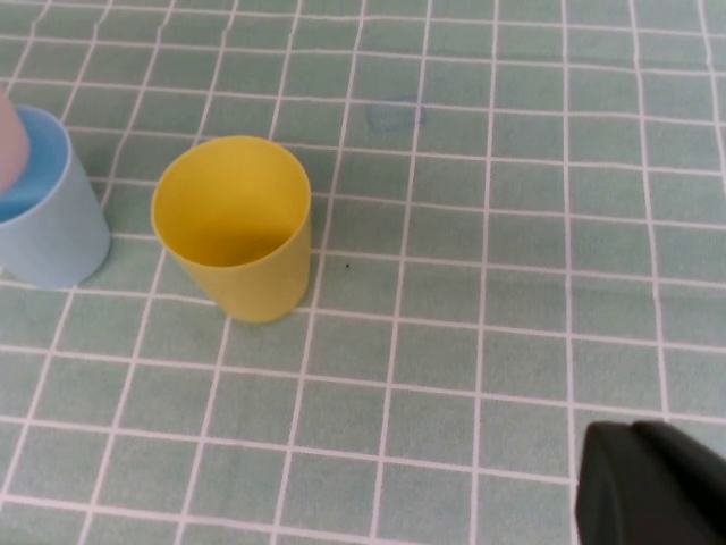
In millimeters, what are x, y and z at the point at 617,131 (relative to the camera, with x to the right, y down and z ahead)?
(176, -100, 461)

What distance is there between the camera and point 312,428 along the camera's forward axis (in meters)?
0.370

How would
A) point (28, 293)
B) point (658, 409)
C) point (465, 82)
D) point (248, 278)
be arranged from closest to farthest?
point (248, 278) → point (658, 409) → point (28, 293) → point (465, 82)

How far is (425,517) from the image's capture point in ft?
1.142

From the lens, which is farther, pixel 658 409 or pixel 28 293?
pixel 28 293

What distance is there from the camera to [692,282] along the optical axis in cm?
40.7

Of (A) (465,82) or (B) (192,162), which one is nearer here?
(B) (192,162)

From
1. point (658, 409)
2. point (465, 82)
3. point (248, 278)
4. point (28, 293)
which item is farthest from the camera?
point (465, 82)

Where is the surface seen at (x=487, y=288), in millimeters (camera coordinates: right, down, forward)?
(79, 5, 406)

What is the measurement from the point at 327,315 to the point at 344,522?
0.115 meters

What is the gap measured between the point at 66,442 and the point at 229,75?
0.886ft

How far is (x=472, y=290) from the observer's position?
406 mm

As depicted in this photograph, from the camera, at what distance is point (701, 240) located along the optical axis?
420 millimetres

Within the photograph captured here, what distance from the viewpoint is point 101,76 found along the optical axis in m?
0.494

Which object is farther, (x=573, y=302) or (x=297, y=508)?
(x=573, y=302)

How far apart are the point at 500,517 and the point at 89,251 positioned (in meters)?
0.269

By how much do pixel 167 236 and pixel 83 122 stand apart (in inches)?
7.21

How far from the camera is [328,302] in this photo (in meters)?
0.404

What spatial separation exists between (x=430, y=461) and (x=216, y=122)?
0.268 meters

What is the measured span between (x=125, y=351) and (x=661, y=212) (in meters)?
0.335

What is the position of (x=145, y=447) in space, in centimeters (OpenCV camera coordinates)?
(-11.1, 9.0, 36.8)

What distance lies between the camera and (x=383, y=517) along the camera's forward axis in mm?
348

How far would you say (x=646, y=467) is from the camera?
0.310ft
